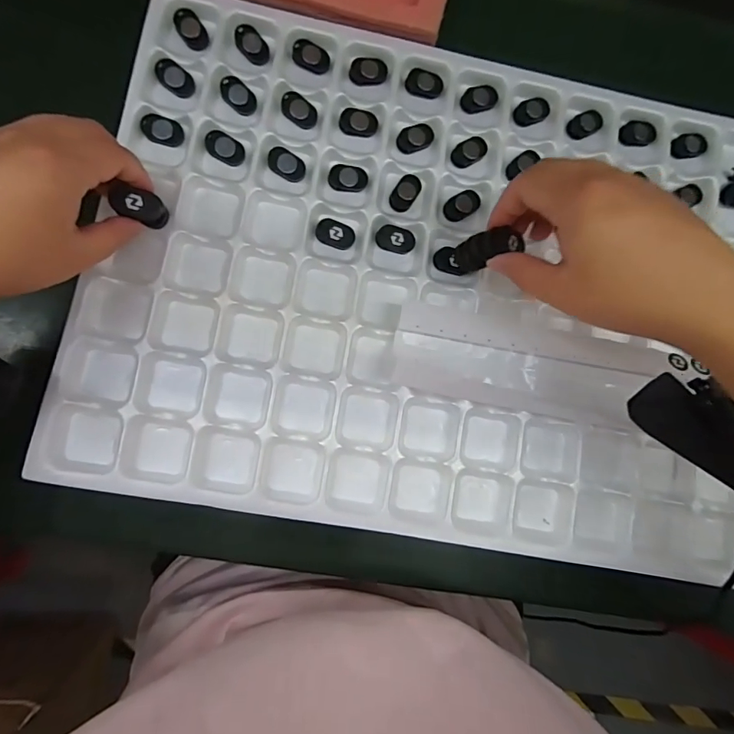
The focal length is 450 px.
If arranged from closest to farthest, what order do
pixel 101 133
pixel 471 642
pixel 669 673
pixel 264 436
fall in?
pixel 101 133 < pixel 471 642 < pixel 264 436 < pixel 669 673

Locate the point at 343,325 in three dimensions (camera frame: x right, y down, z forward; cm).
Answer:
(-1.8, -3.1, 31.9)

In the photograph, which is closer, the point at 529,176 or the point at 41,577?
the point at 529,176

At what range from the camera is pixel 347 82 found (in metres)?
0.33

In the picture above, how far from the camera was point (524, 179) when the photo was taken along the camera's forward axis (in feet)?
0.79

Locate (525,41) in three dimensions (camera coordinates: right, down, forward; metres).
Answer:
(0.176, -0.365, 0.489)

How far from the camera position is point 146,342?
0.983ft

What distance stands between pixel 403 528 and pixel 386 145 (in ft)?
0.90

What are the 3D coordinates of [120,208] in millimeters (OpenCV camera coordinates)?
(-150, -97, 265)

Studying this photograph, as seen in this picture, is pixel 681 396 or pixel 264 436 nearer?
pixel 681 396

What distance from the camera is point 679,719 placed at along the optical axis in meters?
1.12

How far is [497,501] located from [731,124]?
34.9 cm

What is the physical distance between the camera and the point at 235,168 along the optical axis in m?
0.32

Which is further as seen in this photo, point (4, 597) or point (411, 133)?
point (4, 597)

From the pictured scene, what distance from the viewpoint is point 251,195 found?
31.5 centimetres

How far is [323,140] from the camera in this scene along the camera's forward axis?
1.050ft

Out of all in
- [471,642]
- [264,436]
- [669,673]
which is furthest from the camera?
[669,673]

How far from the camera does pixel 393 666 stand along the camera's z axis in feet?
0.81

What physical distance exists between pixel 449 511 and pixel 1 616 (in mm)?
967

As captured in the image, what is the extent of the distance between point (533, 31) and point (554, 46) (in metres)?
0.03

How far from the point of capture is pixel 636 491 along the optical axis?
340mm

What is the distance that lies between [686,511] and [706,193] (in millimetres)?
245

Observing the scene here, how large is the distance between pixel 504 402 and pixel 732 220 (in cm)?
25.5
